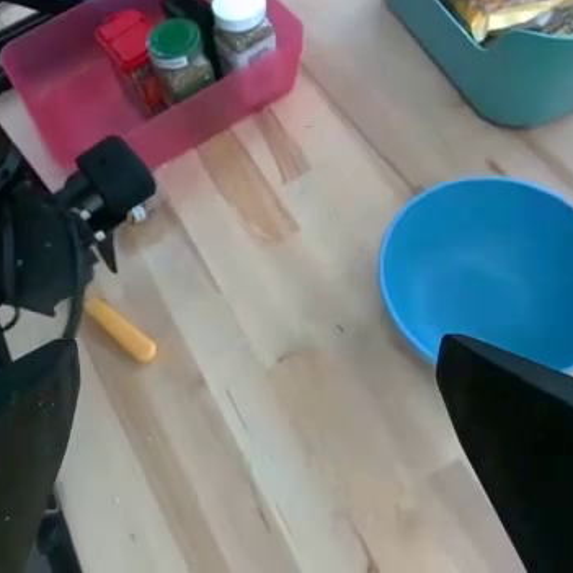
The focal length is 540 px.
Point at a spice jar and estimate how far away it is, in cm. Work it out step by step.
Pixel: (175, 41)
Edge pixels: (164, 20), (193, 91)
Apparent span = √((193 − 164)² + (91 − 20)²) = 77 px
Actual span ≈ 6.1 cm
Distance from the camera = focal length × actual span ÷ apparent span = 540 × 6.1 ÷ 77 = 42.8 cm
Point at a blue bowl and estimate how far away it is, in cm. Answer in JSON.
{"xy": [501, 273], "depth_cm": 40.6}
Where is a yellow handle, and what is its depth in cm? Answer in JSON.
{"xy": [128, 335], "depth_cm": 44.2}
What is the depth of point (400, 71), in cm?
51.8
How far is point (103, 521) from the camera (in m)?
0.392
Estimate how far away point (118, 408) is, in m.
0.425
